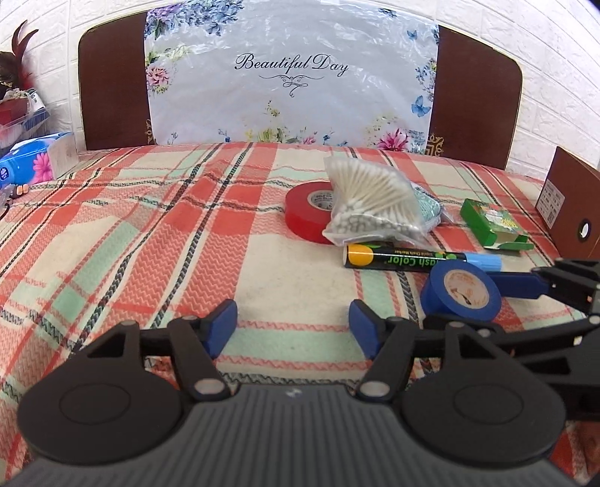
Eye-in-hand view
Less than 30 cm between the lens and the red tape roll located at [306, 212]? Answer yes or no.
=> yes
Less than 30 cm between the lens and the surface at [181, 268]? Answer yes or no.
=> yes
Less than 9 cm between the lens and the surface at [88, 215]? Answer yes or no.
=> no
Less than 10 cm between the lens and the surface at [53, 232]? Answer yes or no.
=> no
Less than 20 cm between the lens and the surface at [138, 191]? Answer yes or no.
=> no
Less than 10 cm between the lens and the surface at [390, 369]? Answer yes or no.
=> yes
